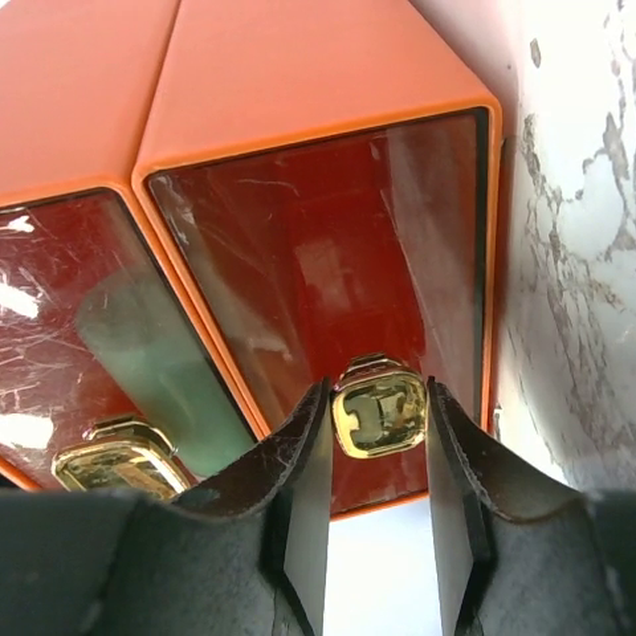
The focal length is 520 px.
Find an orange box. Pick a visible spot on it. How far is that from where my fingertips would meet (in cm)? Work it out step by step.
Where the fingertips would meet: pixel (383, 392), depth: about 14.9 cm
Orange box: pixel (317, 168), depth: about 10.2 cm
Forward = object depth - fingertip depth = 10.2 - 14.9 = -4.7 cm
Right of the fingertips: about -1.2 cm
Down from the fingertips: about -5.0 cm
Total distance = sqrt(forward^2 + right^2 + down^2) = sqrt((-4.7)^2 + (-1.2)^2 + (-5.0)^2) = 7.0 cm
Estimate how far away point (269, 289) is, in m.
0.122
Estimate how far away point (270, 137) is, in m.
0.096
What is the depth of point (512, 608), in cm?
5.5
